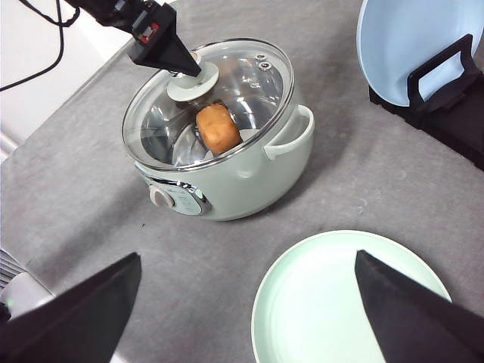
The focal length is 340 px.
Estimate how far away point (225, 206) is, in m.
0.432
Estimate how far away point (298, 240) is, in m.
0.439
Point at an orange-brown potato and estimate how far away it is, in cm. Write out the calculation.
Pixel: (219, 131)
Opposite edges: (202, 137), (231, 120)
Apparent span = sqrt((231 - 202)^2 + (137 - 120)^2) = 34 px
True span: about 4.7 cm
Distance = focal length * true span / apparent span = 340 * 4.7 / 34 = 47.0 cm
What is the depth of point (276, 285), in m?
0.397
